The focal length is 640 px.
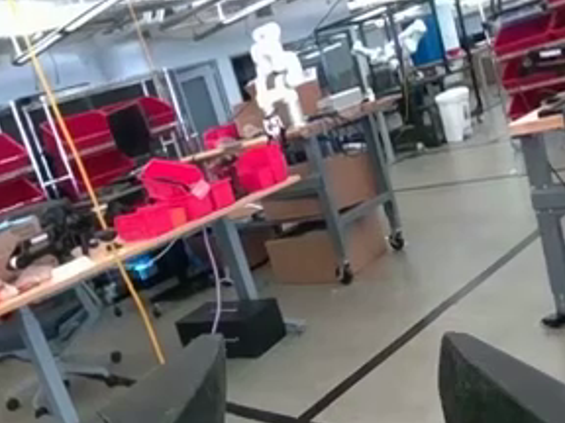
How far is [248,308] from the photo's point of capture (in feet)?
10.426

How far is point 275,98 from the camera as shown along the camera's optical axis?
3.493 m

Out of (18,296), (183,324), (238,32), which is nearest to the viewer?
(18,296)

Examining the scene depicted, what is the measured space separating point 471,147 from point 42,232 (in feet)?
14.024

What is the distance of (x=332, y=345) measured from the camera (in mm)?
2942

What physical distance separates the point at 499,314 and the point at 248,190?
1.294 metres

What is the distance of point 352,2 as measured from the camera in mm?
5438

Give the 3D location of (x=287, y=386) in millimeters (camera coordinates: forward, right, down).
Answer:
(2677, 19, 752)

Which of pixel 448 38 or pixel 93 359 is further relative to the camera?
pixel 448 38

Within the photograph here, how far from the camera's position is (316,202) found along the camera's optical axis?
11.981 ft

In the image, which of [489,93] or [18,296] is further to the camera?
[489,93]

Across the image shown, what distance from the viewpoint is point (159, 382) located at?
0.082 metres

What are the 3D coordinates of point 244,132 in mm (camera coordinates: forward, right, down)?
(3667, -223, -450)

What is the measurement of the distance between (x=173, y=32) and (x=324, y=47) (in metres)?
1.249

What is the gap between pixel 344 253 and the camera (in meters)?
3.619

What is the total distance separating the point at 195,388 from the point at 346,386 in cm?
255.8

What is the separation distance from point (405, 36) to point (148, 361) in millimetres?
3563

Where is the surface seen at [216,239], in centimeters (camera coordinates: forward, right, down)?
(324.9, -34.0, 14.9)

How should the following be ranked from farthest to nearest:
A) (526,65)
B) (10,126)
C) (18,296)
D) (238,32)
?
1. (238,32)
2. (10,126)
3. (526,65)
4. (18,296)

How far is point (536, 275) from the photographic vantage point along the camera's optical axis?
3.038 m

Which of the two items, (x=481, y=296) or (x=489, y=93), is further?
(x=489, y=93)

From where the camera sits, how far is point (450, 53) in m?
5.442

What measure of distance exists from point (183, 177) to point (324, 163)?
943mm
